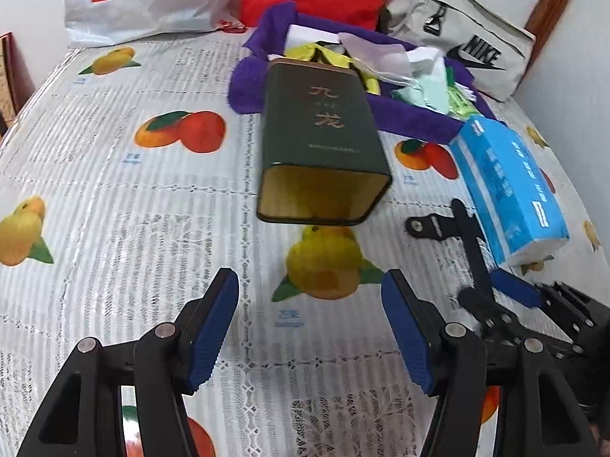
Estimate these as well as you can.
To grasp the dark green tin at pixel (324, 130), what opening width is needed? I need it in cm. A rough figure will do. Don't use digits.
Answer:
Eight centimetres
Depth to the dark green tin at pixel (324, 130), please. I need it in cm. A rough figure will do. Don't use digits.
Answer:
Seventeen centimetres
